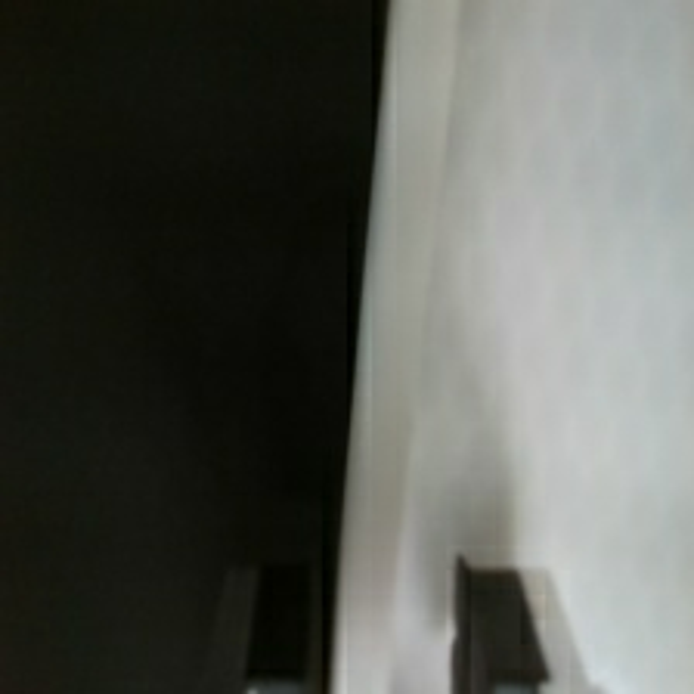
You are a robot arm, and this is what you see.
Q: Estimate the distance from the camera to pixel 351,258. Answer in inches. Number only.
A: 3.3
Q: What's the as-the-crow-flies distance from pixel 230,311 to pixel 48,413, in inches? Number only.
A: 1.5
Q: Straight-line distance, pixel 175,348 to pixel 351,258, in inches? Number only.
A: 1.3
Q: Give the depth of pixel 10,553 relative to the camera. Answer in inches. Number only.
A: 3.8
Q: Estimate the true distance between pixel 10,553 and pixel 13,388. Answer in inches. Number only.
A: 0.8
Q: Range to pixel 171,280, in inches? Number only.
A: 3.4
Q: What's the camera depth reading for pixel 48,413, in inches? Number only.
A: 3.6
